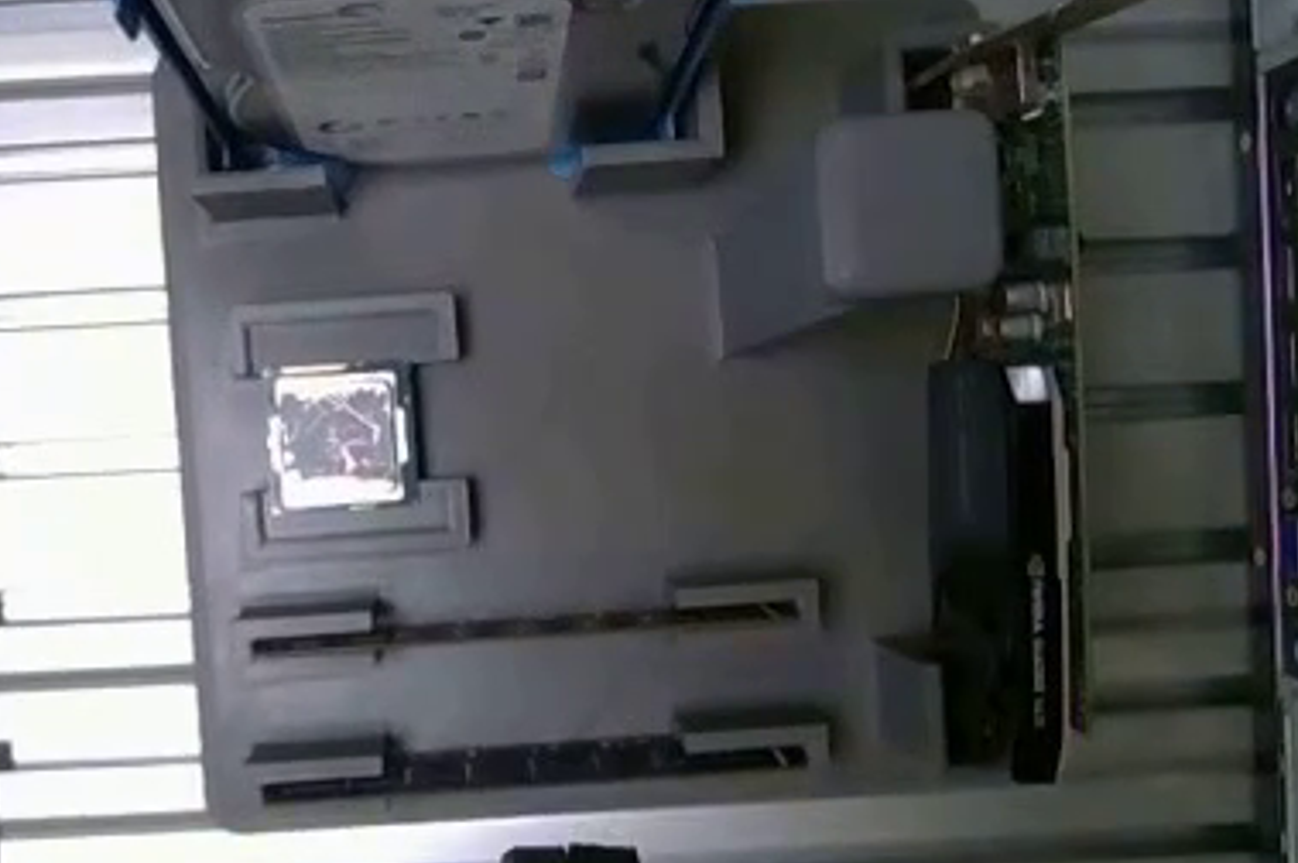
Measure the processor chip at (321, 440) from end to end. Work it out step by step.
True size ~ 3.5 cm
Opposite edges: (268, 440), (409, 440)
Size in pixels = 409 - 268 = 141 px
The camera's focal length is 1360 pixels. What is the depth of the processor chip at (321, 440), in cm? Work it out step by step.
Distance = focal length * true size / size in pixels = 1360 * 3.5 / 141 = 33.8 cm
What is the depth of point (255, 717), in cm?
35.3
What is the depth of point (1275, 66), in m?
0.337
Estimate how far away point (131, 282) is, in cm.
36.0
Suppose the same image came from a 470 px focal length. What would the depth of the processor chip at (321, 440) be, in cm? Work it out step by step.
Distance = focal length * true size / size in pixels = 470 * 3.5 / 141 = 11.7 cm
